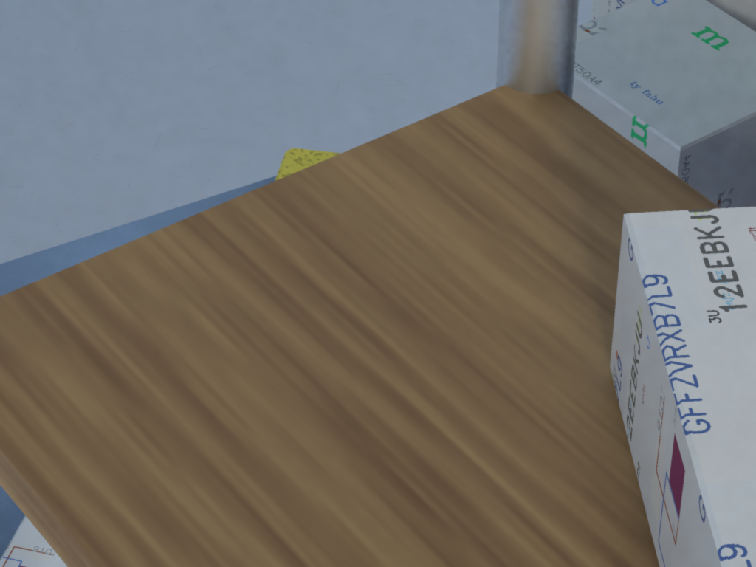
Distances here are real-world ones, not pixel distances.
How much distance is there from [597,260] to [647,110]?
0.266 metres

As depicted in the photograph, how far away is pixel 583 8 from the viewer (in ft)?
8.630

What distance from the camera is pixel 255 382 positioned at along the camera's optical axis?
0.414 m

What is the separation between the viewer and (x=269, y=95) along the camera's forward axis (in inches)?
98.13

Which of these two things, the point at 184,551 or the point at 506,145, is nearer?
the point at 184,551

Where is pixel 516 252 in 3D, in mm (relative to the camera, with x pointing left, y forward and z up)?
(-27, 443, 6)

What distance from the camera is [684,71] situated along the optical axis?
2.349 ft

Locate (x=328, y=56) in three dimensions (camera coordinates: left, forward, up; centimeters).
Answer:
(5.6, 255.2, 25.9)

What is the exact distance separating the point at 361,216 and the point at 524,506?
0.087 metres

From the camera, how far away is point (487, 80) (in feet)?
8.251

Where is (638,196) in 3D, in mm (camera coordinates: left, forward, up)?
(-53, 458, 18)

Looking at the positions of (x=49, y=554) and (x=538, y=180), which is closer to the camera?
(x=538, y=180)

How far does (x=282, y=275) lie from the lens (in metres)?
0.438

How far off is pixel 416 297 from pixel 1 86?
2.130 meters

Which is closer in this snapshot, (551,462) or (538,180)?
(551,462)

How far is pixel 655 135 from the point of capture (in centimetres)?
69.1

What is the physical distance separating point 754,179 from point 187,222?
1.020 feet

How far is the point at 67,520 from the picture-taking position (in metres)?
0.387

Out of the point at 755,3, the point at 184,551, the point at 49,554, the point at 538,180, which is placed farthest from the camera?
the point at 755,3

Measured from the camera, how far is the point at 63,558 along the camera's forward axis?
0.393 metres

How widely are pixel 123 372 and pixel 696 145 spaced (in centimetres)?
31.4

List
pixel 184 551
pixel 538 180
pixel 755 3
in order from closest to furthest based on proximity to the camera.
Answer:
1. pixel 184 551
2. pixel 538 180
3. pixel 755 3

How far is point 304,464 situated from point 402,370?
0.100 ft
